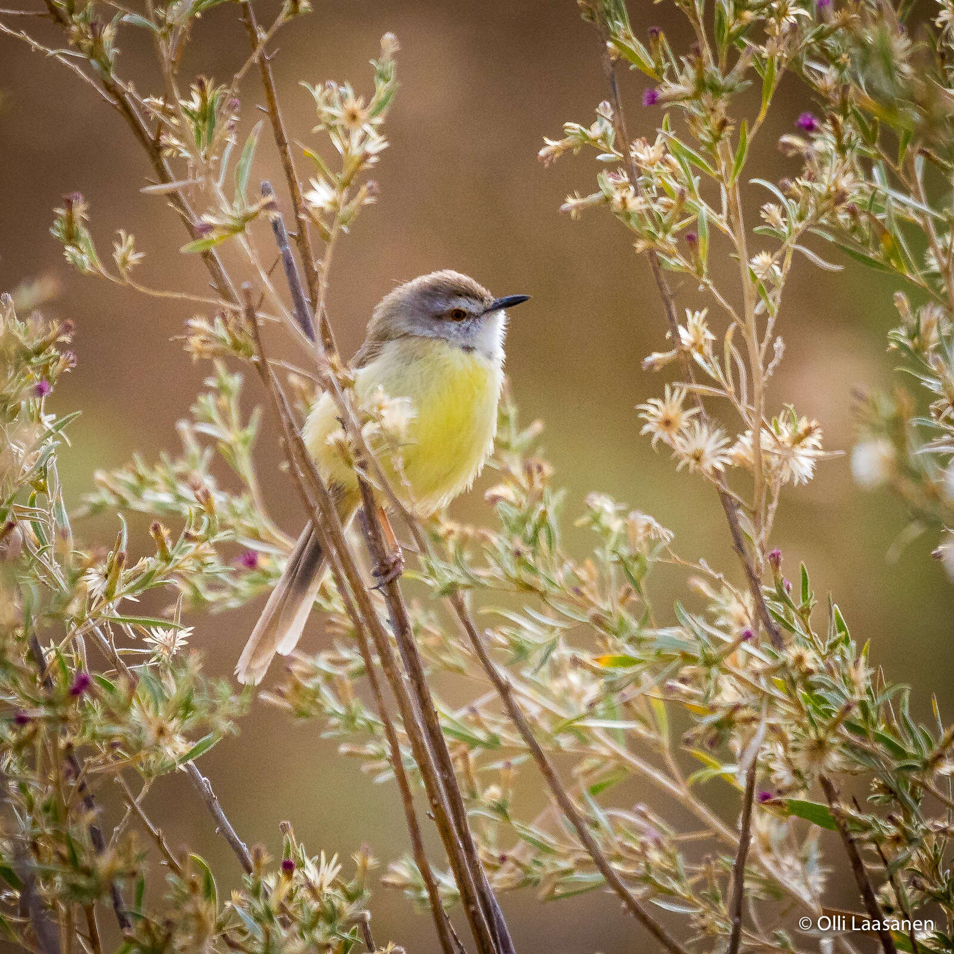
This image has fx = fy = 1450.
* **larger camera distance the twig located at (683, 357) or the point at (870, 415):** twig located at (683, 357)
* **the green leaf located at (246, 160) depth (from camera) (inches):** 13.6
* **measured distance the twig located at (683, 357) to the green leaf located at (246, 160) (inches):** 4.6
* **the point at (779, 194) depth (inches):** 14.1
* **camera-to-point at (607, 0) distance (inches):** 13.9
